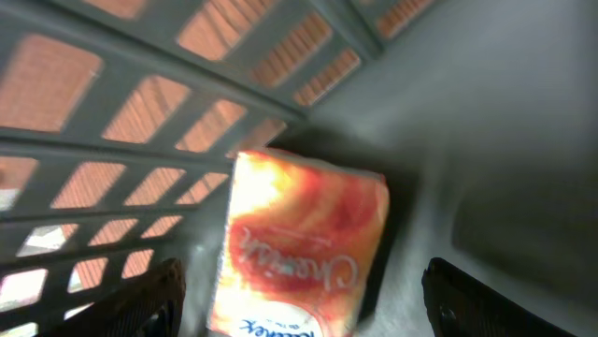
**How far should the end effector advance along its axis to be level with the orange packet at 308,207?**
1.3 cm

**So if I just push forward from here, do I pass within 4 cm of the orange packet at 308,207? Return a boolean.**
true

